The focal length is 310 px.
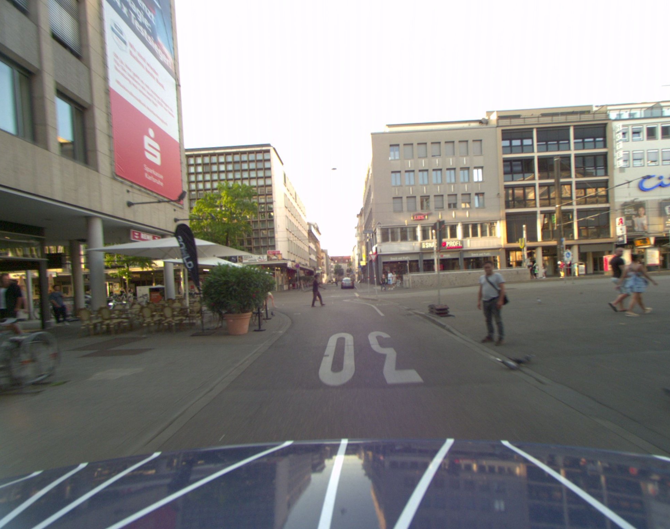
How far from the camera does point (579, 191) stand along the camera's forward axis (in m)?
41.6

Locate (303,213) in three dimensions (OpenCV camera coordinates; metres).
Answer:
(-6.17, -9.90, 62.31)

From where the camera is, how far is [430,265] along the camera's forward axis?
1838 inches

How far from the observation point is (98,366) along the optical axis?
6.31m

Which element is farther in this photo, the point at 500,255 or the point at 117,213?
the point at 500,255

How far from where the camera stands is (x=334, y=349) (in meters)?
7.07

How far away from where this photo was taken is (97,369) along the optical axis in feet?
20.0

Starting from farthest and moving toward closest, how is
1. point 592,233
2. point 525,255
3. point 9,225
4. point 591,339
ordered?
point 592,233, point 525,255, point 9,225, point 591,339

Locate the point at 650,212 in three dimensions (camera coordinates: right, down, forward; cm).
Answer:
(3795, -622, 3669)

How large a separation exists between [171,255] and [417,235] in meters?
30.3

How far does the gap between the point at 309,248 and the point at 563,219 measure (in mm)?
45593

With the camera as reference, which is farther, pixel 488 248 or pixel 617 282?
pixel 488 248

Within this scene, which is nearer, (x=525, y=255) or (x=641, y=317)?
(x=641, y=317)

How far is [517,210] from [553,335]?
36.0 m

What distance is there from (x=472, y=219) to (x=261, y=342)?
3558 centimetres

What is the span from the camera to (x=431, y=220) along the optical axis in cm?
3777

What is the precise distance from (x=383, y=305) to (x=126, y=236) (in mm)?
12186

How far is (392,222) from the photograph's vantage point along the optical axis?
37951mm

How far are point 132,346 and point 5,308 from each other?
3.39m

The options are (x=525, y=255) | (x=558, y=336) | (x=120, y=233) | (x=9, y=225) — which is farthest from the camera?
(x=525, y=255)

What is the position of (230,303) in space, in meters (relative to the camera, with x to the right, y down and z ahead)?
(-2.68, 1.02, 8.06)

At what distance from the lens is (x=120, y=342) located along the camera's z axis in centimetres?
877

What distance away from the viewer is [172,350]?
24.4ft
